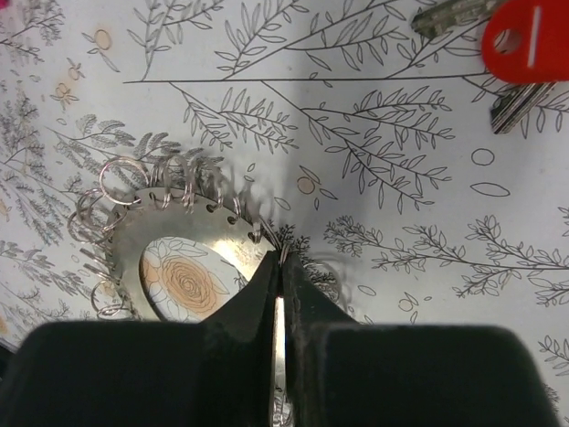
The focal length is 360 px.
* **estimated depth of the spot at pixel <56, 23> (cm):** 16
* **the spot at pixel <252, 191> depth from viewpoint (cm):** 15
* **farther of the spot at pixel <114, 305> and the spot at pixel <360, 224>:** spot at pixel <114, 305>
